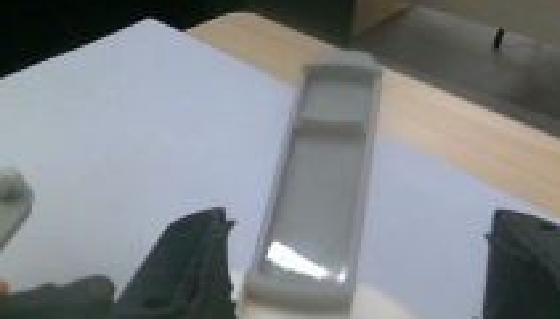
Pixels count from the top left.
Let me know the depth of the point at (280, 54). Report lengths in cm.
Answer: I'd estimate 51.3 centimeters.
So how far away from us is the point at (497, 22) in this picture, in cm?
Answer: Approximately 144.5 centimeters.
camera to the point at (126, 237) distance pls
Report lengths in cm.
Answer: 30.9 centimeters from the camera.
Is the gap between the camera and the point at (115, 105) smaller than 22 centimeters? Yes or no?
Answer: No.
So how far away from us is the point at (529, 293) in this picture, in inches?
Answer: I'd estimate 3.2 inches.
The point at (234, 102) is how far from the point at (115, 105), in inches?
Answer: It comes to 3.3 inches.
